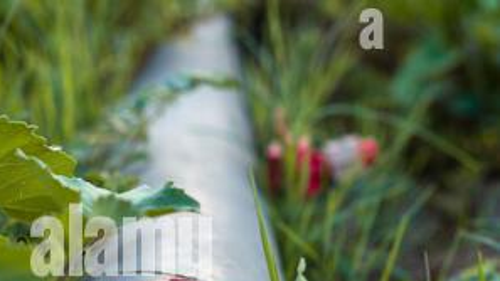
Check the length of the blurred red object @ [320, 160]. (in m) Leave out the unit.
0.10
What distance separates the blurred red object @ [320, 160] from the camera, in m? Leave out the unit.
1.55
